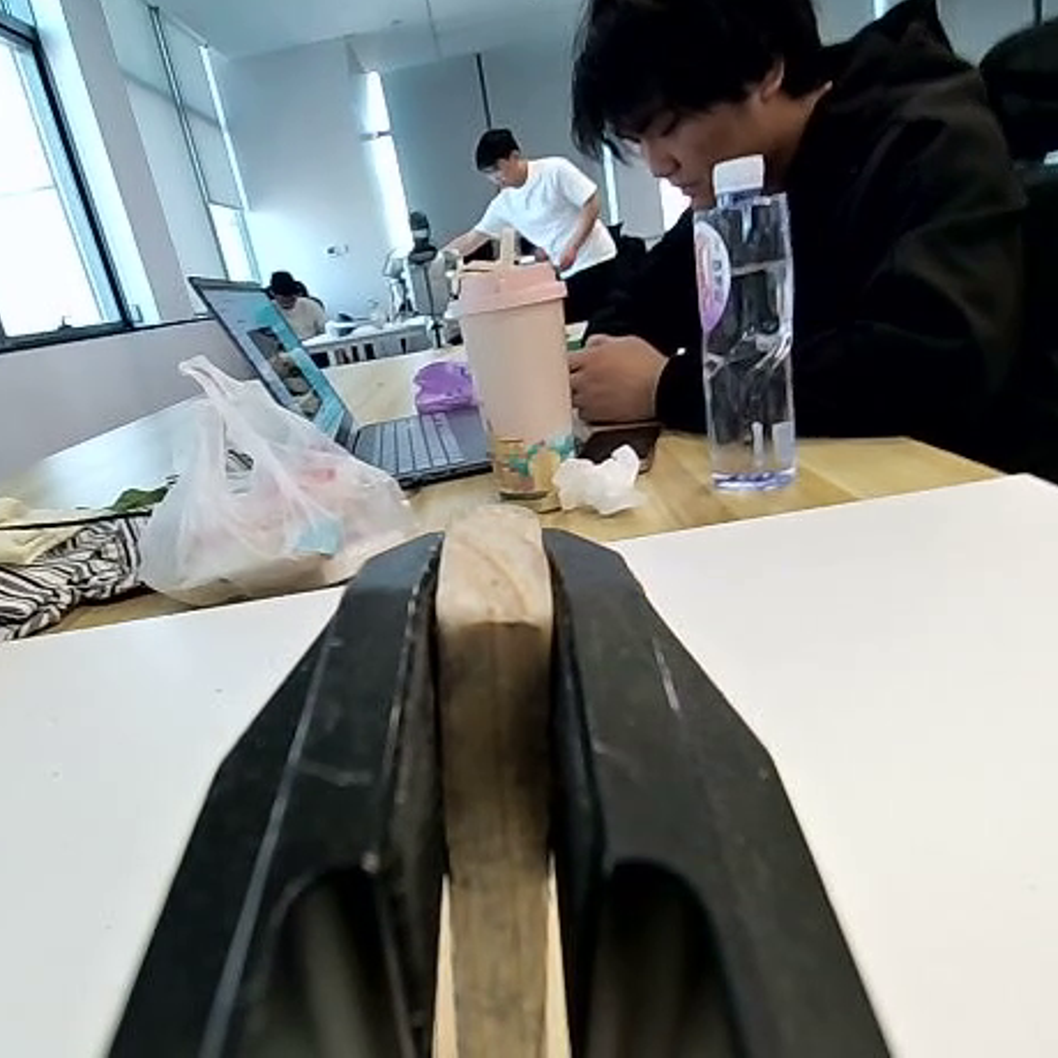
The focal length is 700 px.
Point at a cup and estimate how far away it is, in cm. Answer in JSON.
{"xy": [505, 310], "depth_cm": 51.5}
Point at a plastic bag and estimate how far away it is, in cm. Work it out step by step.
Position in the image: (270, 510)
Endpoints: (181, 477), (415, 530)
Size in the image = √((415 − 181)² + (530 − 477)²) = 240 px
Actual size ≈ 17.1 cm
Distance = focal length × actual size / size in the image = 700 × 17.1 / 240 = 49.9 cm
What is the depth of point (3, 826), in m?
0.270
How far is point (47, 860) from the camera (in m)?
0.247
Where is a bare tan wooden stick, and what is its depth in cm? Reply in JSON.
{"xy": [496, 602], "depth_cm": 7.5}
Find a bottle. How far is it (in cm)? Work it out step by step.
Position in the image: (741, 238)
Endpoints: (736, 160), (758, 487)
Size in the image = √((758 − 736)² + (487 − 160)²) = 328 px
Actual size ≈ 22.0 cm
Distance = focal length × actual size / size in the image = 700 × 22.0 / 328 = 47.0 cm
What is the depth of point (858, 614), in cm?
30.3
